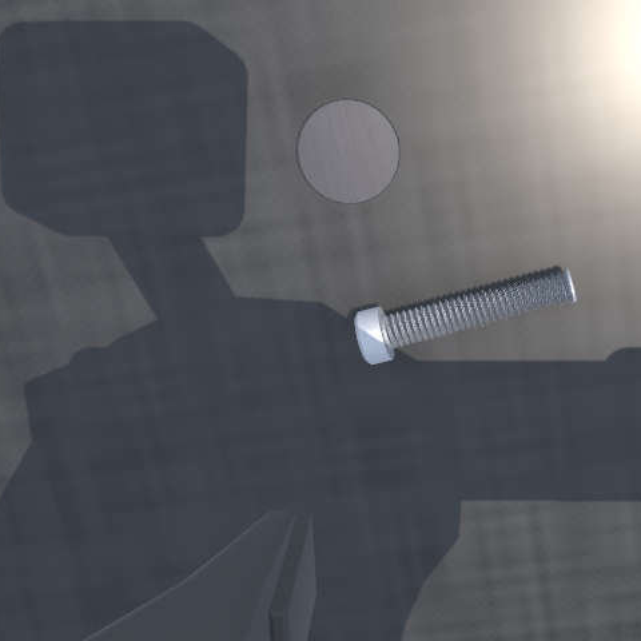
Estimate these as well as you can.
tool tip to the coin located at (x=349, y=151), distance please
110 millimetres

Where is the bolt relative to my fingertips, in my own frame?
left 20 millimetres / up 6 millimetres / forward 84 millimetres

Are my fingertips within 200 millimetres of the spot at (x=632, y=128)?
yes

